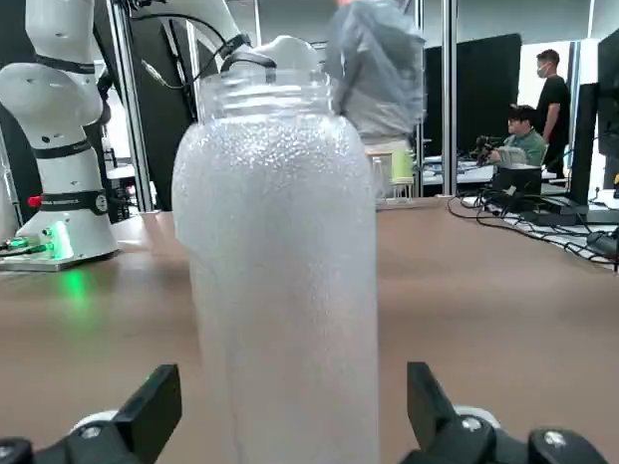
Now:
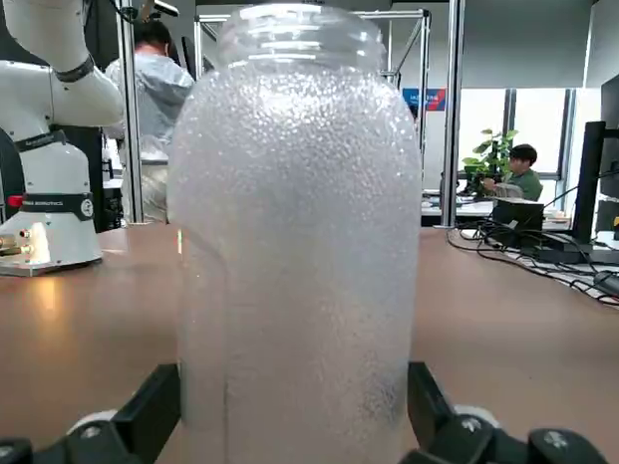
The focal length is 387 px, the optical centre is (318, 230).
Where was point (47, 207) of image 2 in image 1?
[65, 206]
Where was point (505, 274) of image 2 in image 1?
[503, 239]
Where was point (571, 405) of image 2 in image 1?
[552, 357]
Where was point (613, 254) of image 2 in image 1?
[609, 213]
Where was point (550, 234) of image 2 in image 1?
[548, 198]
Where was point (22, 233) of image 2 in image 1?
[44, 231]
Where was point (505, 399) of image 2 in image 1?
[494, 355]
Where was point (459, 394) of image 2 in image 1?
[453, 353]
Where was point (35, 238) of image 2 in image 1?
[57, 235]
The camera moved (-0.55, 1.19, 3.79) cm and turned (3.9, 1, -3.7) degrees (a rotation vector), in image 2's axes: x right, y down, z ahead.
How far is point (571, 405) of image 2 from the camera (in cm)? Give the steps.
In image 1: (552, 357)
Lens distortion: small
Without the rotation = (552, 357) rotated by (-3.9, -1, 3.7) degrees = (539, 400)
Disparity in x = 539 − 571 = -32 px
Pixels from centre = 539 − 318 = 221 px
Depth = (focal length × move right − pixels from centre × move ahead) ÷ disparity = (387 × (-0.55) − 221 × 3.79) ÷ (-32) = (-212.85 − 837.59) ÷ (-32) = -1050.44 ÷ (-32) = 32.8 cm
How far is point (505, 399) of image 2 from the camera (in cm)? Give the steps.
In image 1: (494, 355)
Lens distortion: small
Without the rotation = (494, 355) rotated by (-3.9, -1, 3.7) degrees = (481, 395)
Disparity in x = 481 − 505 = -24 px
Pixels from centre = 481 − 318 = 163 px
Depth = (focal length × move right − pixels from centre × move ahead) ÷ disparity = (387 × (-0.55) − 163 × 3.79) ÷ (-24) = (-212.85 − 617.77) ÷ (-24) = -830.62 ÷ (-24) = 34.6 cm
